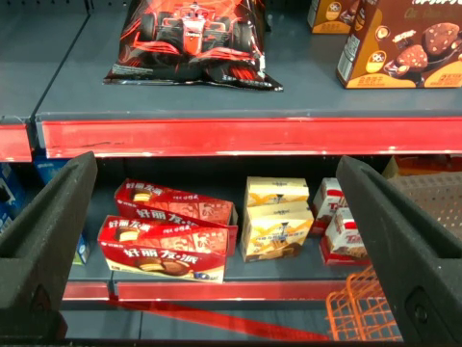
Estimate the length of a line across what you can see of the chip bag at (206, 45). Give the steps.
Actual span ≈ 16.5 cm
Endpoints: (120, 45), (263, 45)
Span in pixels = 263 - 120 = 143 px
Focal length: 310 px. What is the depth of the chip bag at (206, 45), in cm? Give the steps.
Distance = focal length × actual span / span in pixels = 310 × 16.5 / 143 = 35.8 cm
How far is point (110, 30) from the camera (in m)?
0.493
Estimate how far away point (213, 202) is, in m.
0.667
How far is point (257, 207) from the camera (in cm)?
65.8
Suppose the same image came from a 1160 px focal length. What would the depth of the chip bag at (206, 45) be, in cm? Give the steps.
Distance = focal length × actual span / span in pixels = 1160 × 16.5 / 143 = 133.8 cm
